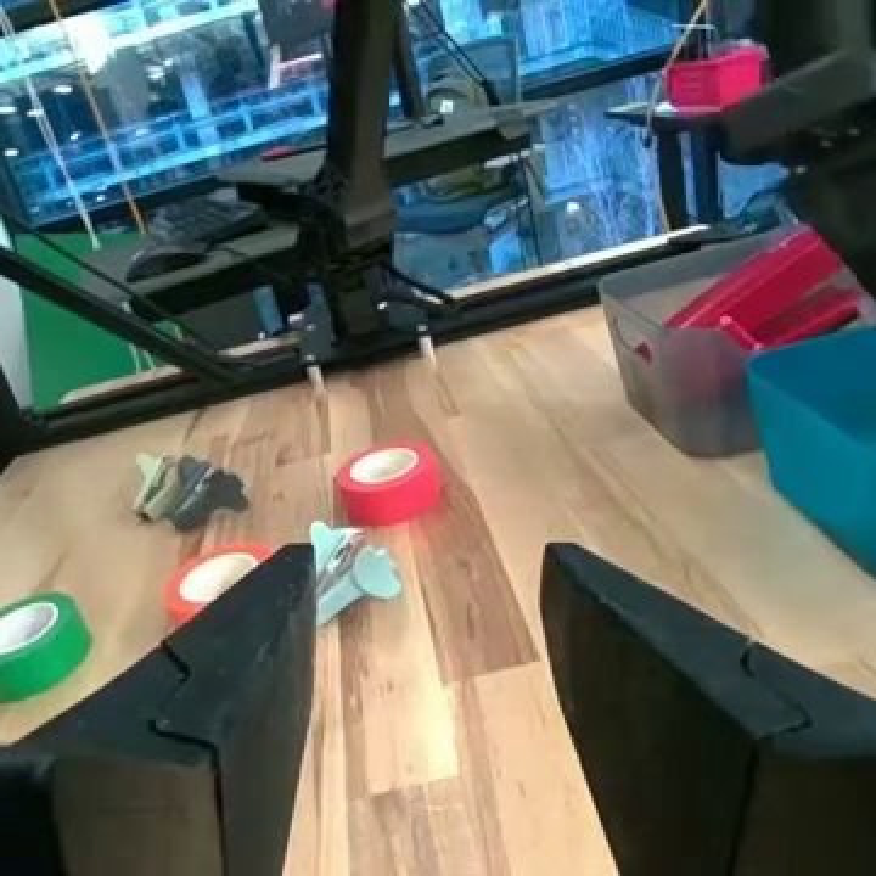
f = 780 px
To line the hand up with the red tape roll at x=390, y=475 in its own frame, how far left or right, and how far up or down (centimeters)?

right 0.4 centimetres, down 13.8 centimetres

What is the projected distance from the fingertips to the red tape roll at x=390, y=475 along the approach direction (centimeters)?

35.6 centimetres

